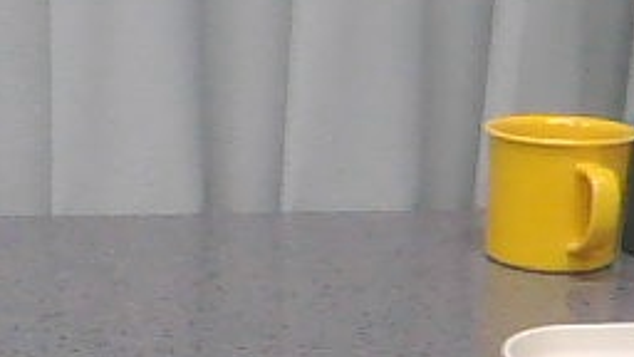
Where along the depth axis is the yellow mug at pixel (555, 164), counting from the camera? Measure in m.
0.589
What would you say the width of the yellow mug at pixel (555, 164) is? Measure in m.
0.071
